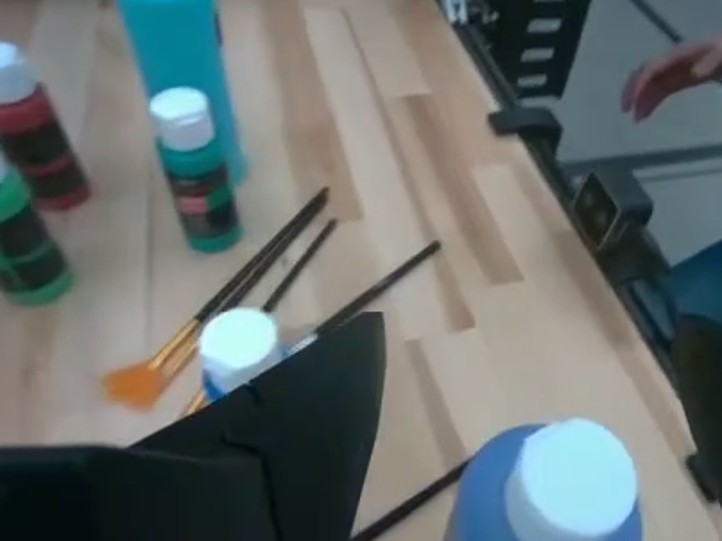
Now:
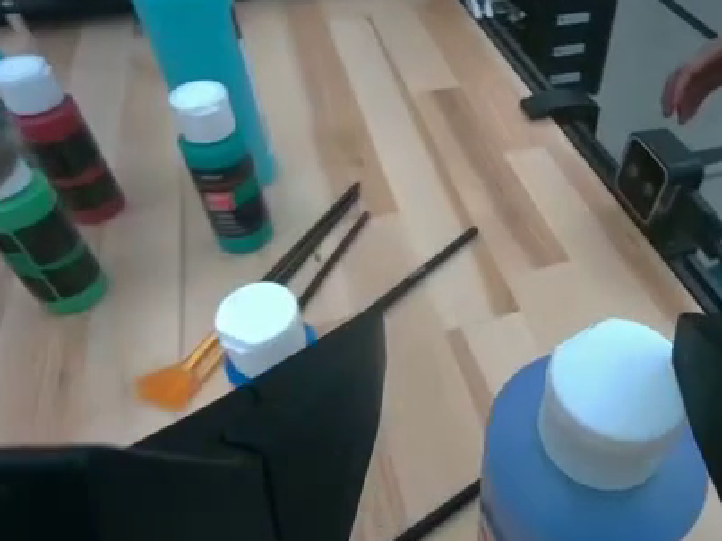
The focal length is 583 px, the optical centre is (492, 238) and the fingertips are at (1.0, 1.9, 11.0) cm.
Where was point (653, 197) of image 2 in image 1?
[605, 227]
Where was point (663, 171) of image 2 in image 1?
[616, 207]
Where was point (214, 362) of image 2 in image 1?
[181, 362]
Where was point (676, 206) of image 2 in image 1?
[625, 238]
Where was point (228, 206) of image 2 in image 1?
[201, 210]
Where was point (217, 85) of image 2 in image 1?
[198, 92]
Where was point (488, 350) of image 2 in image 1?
[445, 363]
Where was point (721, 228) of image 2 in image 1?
[663, 263]
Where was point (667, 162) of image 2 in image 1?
[620, 199]
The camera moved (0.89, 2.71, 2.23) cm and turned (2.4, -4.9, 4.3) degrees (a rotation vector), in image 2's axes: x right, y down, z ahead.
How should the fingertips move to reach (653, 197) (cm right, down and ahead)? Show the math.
In image 1: (605, 227)
Lens distortion: small
Corrected for the turn = (605, 227) rotated by (-2.4, 4.9, -4.3) degrees = (657, 241)
Parallax in y = 241 - 197 = 44 px
Pixels from centre = 241 - 238 = 3 px
Depth = (focal length * move down - pixels from centre * move ahead) / parallax = (583 * 2.71 - 3 * 2.23) / 44 = (1579.93 - 6.69) / 44 = 1573.24 / 44 = 35.8 cm
Right of the camera = (x - centre x) * depth / focal length = (653 - 492) * 35.8 / 583 = 9.9 cm
Down from the camera = (y - centre y) * depth / focal length = (197 - 238) * 35.8 / 583 = -2.5 cm
Offset = (right, down, depth) - fingertips = (9.9, -2.5, 35.8) - (1.0, 1.9, 11.0) = (8.9, -4.4, 24.8) cm
If I closed now, would that point be between the fingertips? no
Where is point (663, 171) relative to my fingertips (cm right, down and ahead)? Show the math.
In image 1: (616, 207)
Lens distortion: small
Corrected for the turn = (616, 207) rotated by (-2.4, 4.9, -4.3) degrees = (667, 220)
Parallax in y = 220 - 171 = 49 px
Pixels from centre = 220 - 238 = -18 px
Depth = (focal length * move down - pixels from centre * move ahead) / parallax = (583 * 2.71 - (-18) * 2.23) / 49 = (1579.93 - (-40.14)) / 49 = 1620.07 / 49 = 33.1 cm
Right of the camera = (x - centre x) * depth / focal length = (663 - 492) * 33.1 / 583 = 9.7 cm
Down from the camera = (y - centre y) * depth / focal length = (171 - 238) * 33.1 / 583 = -3.8 cm
Offset = (right, down, depth) - fingertips = (9.7, -3.8, 33.1) - (1.0, 1.9, 11.0) = (8.7, -5.7, 22.1) cm
If I closed now, would that point be between the fingertips? no
